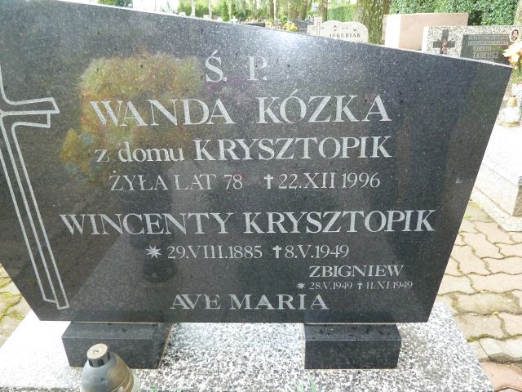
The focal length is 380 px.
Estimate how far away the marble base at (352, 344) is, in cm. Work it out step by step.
Opposite edges: (304, 346), (401, 346)
True size ≈ 23.3 cm
Apparent size = 401 − 304 = 97 px
Depth = focal length × true size / apparent size = 380 × 23.3 / 97 = 91.3 cm
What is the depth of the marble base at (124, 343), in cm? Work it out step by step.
Opposite edges: (61, 340), (167, 341)
True size ≈ 26.1 cm
Apparent size = √((167 − 61)² + (341 − 340)²) = 106 px
Depth = focal length × true size / apparent size = 380 × 26.1 / 106 = 93.6 cm
